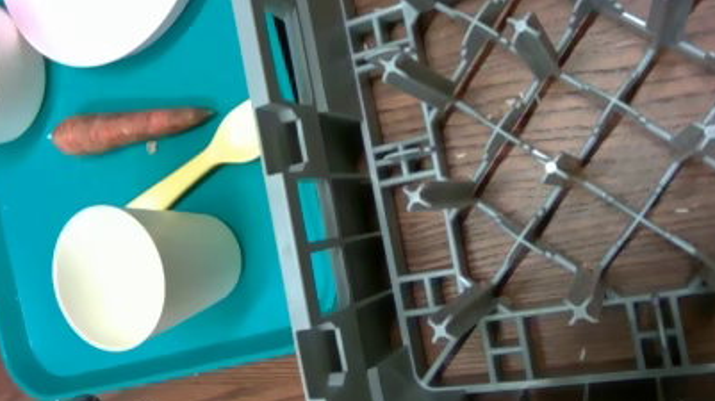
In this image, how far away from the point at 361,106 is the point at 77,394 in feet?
0.979

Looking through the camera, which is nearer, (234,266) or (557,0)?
(557,0)

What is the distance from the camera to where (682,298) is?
26.3 centimetres

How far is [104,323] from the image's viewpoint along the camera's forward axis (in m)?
0.308

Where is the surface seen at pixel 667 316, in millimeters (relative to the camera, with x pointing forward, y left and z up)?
(263, -146, -55)

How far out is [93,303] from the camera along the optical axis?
0.311m

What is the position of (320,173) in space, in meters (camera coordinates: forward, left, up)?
(0.268, 0.017, 0.012)

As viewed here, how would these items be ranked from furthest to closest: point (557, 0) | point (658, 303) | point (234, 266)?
point (234, 266) → point (557, 0) → point (658, 303)

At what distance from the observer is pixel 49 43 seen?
1.350 ft

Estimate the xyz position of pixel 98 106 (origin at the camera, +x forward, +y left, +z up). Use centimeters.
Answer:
(41.7, 18.2, 6.6)

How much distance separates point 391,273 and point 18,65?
0.302m

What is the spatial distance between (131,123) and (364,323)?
0.209m

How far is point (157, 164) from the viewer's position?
395mm

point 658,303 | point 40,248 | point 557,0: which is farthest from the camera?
point 40,248

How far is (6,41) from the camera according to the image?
15.81 inches

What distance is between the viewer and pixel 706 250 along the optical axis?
0.852 feet

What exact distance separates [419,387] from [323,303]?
0.072m

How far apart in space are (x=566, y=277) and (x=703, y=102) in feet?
0.338

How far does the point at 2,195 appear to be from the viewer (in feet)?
1.528

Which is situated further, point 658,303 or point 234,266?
point 234,266

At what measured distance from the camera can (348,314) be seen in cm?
26.5

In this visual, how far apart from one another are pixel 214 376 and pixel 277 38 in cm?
22.9

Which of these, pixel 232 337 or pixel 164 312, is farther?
pixel 232 337
